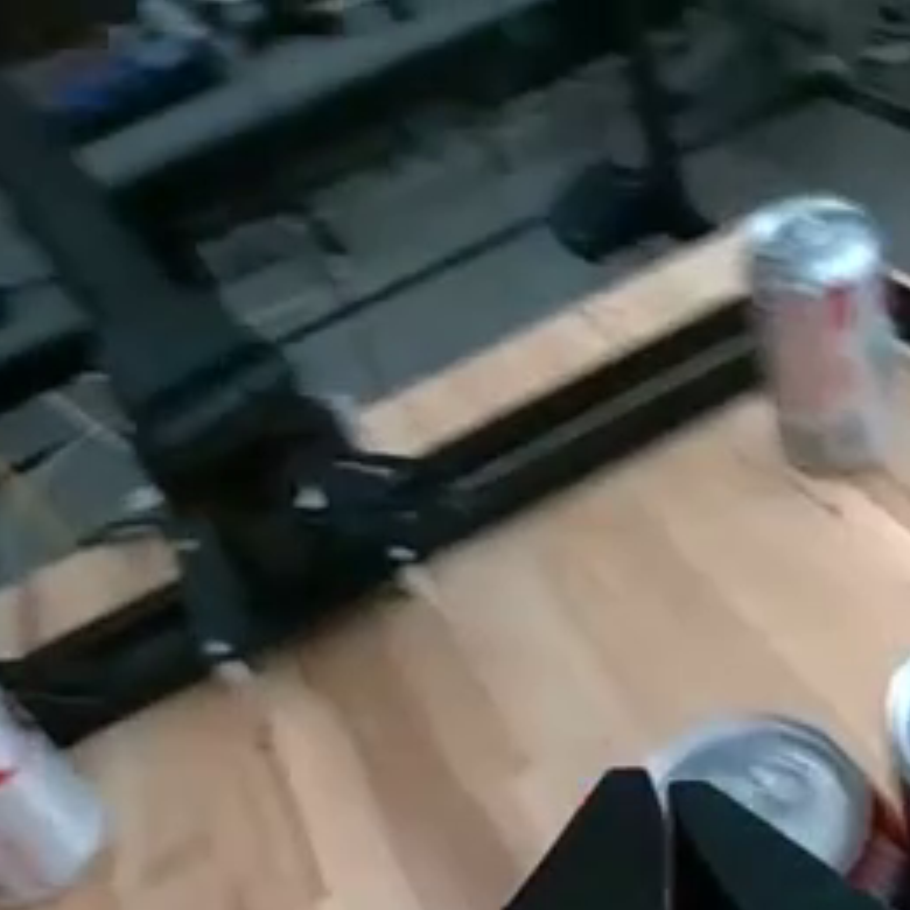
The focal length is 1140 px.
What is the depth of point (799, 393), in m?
0.56
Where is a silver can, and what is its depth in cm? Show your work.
Location: (810, 236)
Endpoints: (807, 196), (842, 471)
Size in pixels = sqrt((842 - 807)^2 + (471 - 196)^2) = 277 px
Real size ≈ 13.4 cm
Distance = focal length * real size / size in pixels = 1140 * 13.4 / 277 = 55.1 cm
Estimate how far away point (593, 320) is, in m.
0.76
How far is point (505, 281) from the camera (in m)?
2.87
